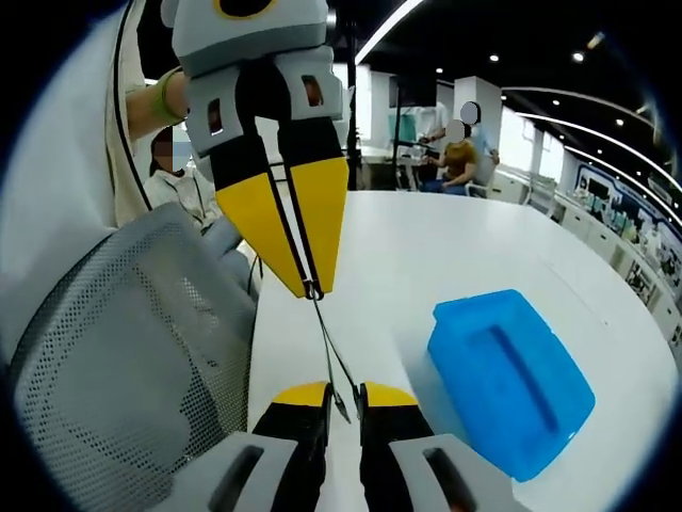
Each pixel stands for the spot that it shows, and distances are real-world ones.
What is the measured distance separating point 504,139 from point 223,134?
5.718 meters

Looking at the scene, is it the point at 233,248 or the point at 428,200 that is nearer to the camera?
the point at 428,200

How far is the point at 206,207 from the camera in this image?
3.000 ft

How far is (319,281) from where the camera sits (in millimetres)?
75

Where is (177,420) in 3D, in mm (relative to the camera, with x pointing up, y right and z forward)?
(-126, -142, 120)

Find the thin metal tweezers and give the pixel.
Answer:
(328,346)

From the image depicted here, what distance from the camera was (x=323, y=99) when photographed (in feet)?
0.233

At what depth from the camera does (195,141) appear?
0.216ft

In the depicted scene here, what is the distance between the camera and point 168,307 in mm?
158

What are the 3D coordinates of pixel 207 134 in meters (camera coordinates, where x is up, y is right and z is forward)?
(0.056, -0.056, 0.066)

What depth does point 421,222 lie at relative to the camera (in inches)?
18.80

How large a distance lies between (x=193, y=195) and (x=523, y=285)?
1.241m

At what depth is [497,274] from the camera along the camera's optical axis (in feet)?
1.035

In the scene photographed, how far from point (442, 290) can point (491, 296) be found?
0.089m

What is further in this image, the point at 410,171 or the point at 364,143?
the point at 364,143

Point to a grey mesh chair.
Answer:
[118,332]

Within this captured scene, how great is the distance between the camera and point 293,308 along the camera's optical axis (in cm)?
25.1

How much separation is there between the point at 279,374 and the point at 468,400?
0.159 metres
